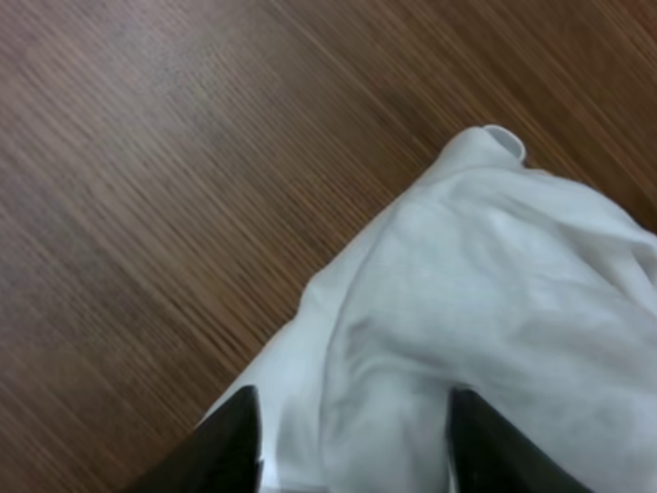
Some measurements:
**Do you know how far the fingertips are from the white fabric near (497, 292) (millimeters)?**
37

